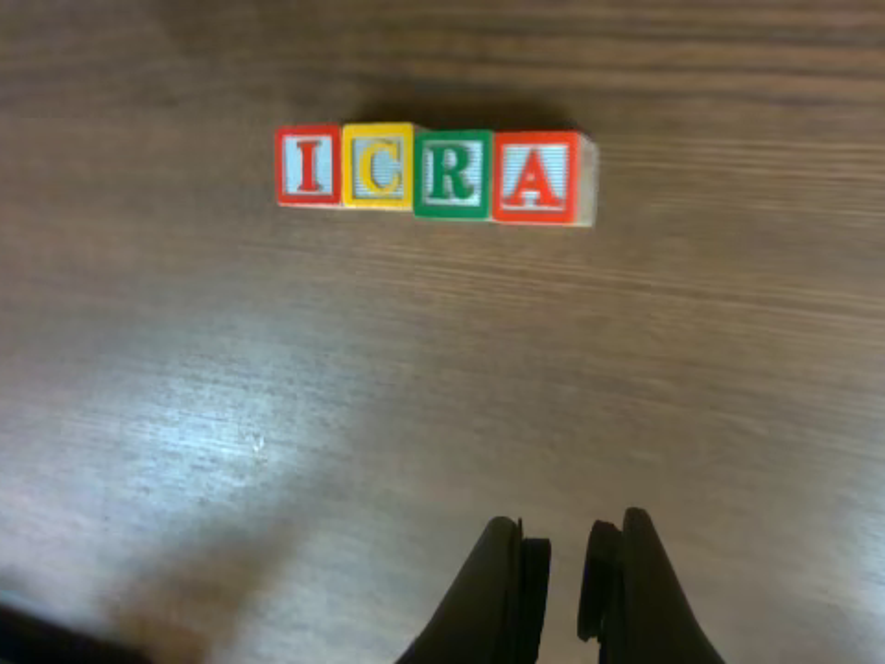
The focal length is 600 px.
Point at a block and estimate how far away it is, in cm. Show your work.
Position in the image: (452, 154)
Edge pixels: (452, 131), (452, 218)
Size in the image = 218 − 131 = 87 px
Actual size ≈ 3.0 cm
Distance from the camera = focal length × actual size ÷ size in the image = 600 × 3.0 ÷ 87 = 20.7 cm
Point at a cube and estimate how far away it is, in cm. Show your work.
Position in the image: (305, 144)
Edge pixels: (307, 126), (307, 205)
Size in the image = 205 − 126 = 79 px
Actual size ≈ 3.0 cm
Distance from the camera = focal length × actual size ÷ size in the image = 600 × 3.0 ÷ 79 = 22.8 cm
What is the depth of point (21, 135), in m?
0.317
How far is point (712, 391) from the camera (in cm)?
22.3
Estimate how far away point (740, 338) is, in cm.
21.7
